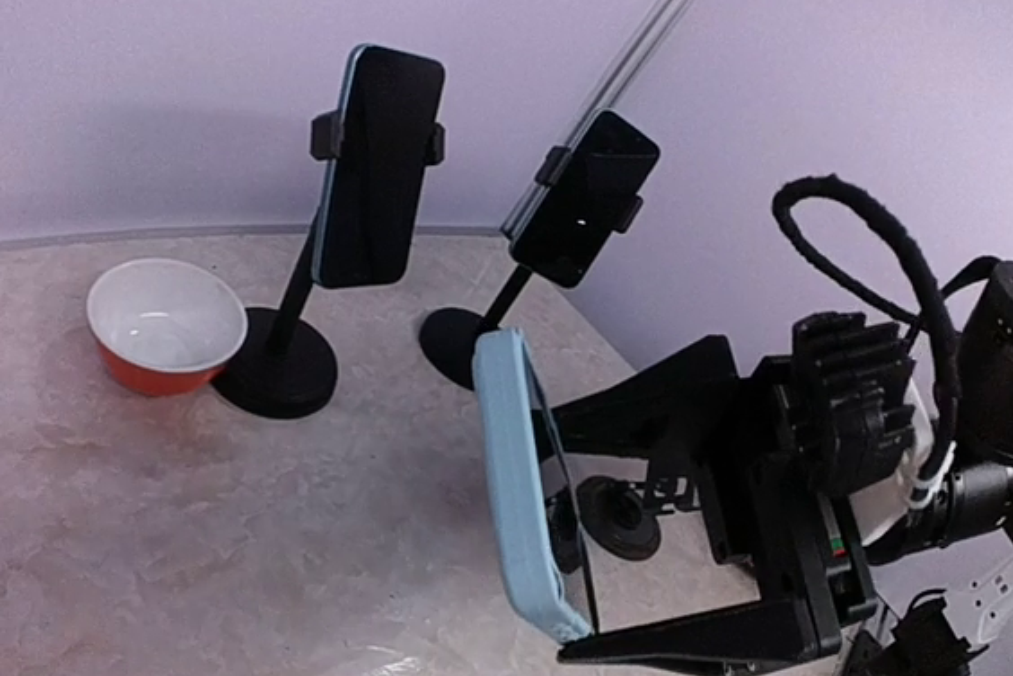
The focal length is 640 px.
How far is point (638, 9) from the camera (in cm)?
73.6
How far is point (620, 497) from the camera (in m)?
0.587
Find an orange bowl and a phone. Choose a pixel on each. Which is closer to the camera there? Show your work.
Orange bowl: at (169, 324), depth ~ 40.0 cm
Phone: at (588, 204), depth ~ 49.2 cm
Comparison: 40.0 < 49.2
Answer: orange bowl
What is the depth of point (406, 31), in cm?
54.0
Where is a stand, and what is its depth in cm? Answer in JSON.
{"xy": [281, 374], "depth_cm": 44.5}
